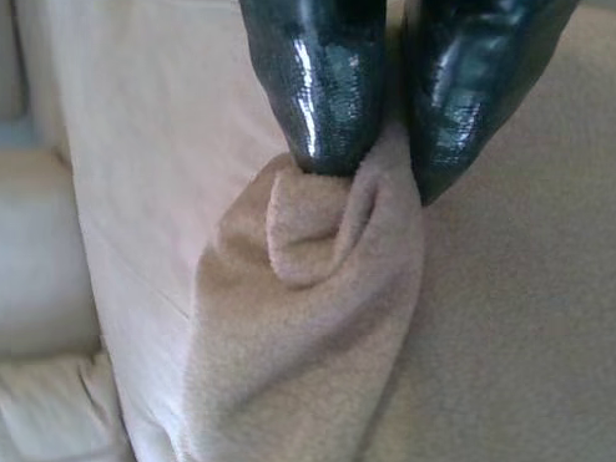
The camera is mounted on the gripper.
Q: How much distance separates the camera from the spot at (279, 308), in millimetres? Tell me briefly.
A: Maybe 86mm.
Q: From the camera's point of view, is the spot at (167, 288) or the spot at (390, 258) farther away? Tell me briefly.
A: The spot at (167, 288).
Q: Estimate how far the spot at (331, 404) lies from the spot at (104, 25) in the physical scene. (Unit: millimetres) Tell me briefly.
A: 479mm
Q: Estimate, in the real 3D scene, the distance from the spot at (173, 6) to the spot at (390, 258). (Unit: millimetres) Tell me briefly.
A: My estimate is 328mm.
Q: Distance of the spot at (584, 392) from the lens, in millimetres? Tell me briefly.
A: Close to 107mm.
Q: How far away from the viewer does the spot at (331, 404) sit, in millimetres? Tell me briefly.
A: It's about 87mm away.
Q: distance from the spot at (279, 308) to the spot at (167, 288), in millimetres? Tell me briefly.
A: I'd say 412mm.
